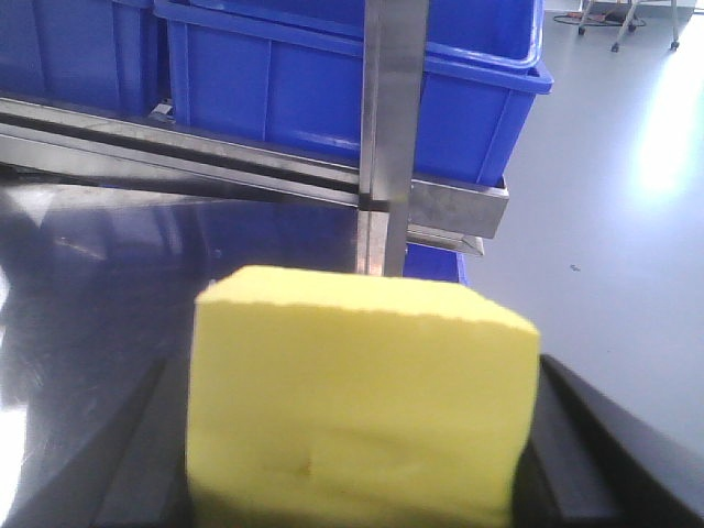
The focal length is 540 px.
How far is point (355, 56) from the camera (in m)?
0.635
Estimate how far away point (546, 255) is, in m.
2.149
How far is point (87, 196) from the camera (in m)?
0.652
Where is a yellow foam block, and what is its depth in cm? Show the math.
Location: (358, 402)
Edge pixels: (190, 394), (532, 413)
Size in the image = sqrt((532 - 190)^2 + (413 - 394)^2) = 343 px
Real size: about 5.2 cm
Depth = focal length * real size / size in the image = 540 * 5.2 / 343 = 8.2 cm
